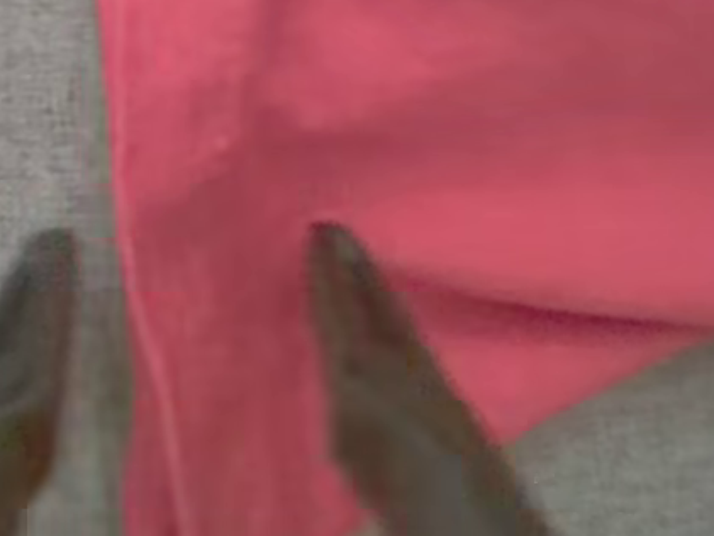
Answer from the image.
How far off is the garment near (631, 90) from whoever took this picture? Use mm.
122

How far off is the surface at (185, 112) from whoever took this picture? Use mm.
93

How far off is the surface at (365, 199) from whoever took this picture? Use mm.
118

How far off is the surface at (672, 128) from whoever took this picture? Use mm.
128

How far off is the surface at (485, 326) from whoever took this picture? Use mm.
127

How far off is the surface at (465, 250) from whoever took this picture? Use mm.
121

